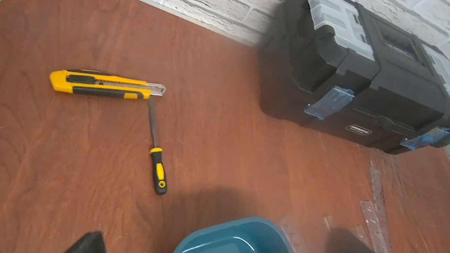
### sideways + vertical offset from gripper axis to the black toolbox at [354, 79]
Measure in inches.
right 8.4, down 2.0

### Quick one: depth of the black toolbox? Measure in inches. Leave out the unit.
14.7

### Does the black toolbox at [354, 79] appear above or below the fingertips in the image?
above

